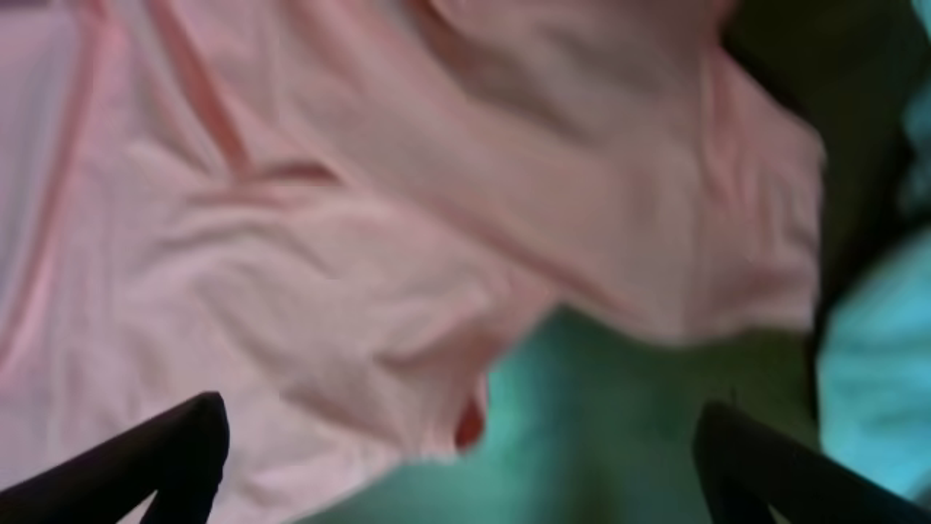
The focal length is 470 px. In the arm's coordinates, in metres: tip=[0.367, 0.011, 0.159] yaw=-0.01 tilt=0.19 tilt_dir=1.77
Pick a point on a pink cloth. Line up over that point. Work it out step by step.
Pink cloth: at (322, 181)
Spot straight below the gripper: (475, 250)
Offset right in the image ≈ -0.082 m
Offset up in the image ≈ 0.038 m
Image right, in the arm's axes = (cos(yaw), sin(yaw)) = (cos(-0.01), sin(-0.01)) = (1.000, -0.010)
Image up, in the arm's axes = (-sin(yaw), cos(yaw)) = (0.010, 1.000)
Move = offset right × image right + offset up × image up = -0.082 × (1.000, -0.010) + 0.038 × (0.010, 1.000) = (-0.082, 0.039) m
Goal = tip + move = (0.367, 0.011) + (-0.082, 0.039) = (0.285, 0.050) m
Distance to move = √((-0.082)² + 0.039²) = 0.091 m
Lined up before the move (within 0.02 m)? 0.091 ≥ 0.02, so no
